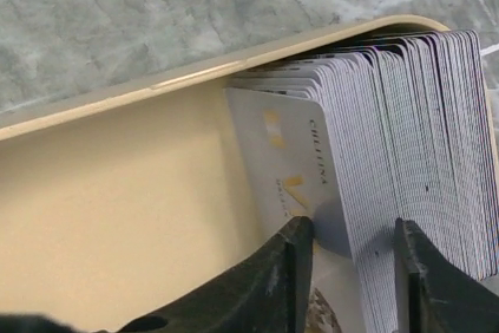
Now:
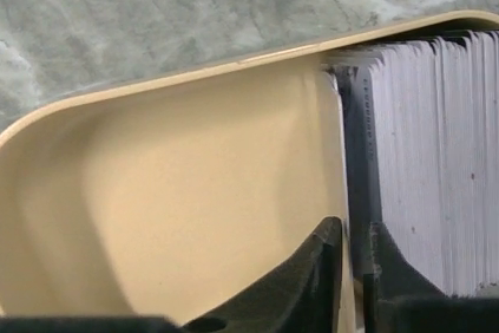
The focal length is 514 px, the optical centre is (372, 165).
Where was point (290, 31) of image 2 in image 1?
[252, 34]
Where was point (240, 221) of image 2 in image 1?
[208, 246]
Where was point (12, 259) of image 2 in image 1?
out of view
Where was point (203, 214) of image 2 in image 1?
[167, 243]
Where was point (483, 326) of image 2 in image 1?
on the gripper
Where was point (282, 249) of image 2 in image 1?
hidden
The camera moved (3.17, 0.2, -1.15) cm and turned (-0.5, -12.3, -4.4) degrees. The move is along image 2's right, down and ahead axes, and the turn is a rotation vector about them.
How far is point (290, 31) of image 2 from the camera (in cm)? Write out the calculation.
Same point in image 1: (252, 34)
Lens distortion: small
Corrected for the turn = (252, 34) rotated by (0.5, 12.3, 4.4) degrees = (374, 28)
Disparity in x = 374 - 290 = 84 px
Pixels from centre = 374 - 372 = 2 px
Depth = (focal length · move right - pixels from centre · move ahead) / disparity = (514 · 3.17 - 2 · (-1.15)) / 84 = (1629.38 - (-2.3)) / 84 = 1631.68 / 84 = 19.4 cm
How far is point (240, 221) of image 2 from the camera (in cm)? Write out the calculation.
Same point in image 1: (208, 246)
Lens distortion: small
Corrected for the turn = (208, 246) rotated by (0.5, 12.3, 4.4) degrees = (318, 230)
Disparity in x = 318 - 240 = 78 px
Pixels from centre = 318 - 372 = -54 px
Depth = (focal length · move right - pixels from centre · move ahead) / disparity = (514 · 3.17 - (-54) · (-1.15)) / 78 = (1629.38 - 62.1) / 78 = 1567.28 / 78 = 20.1 cm
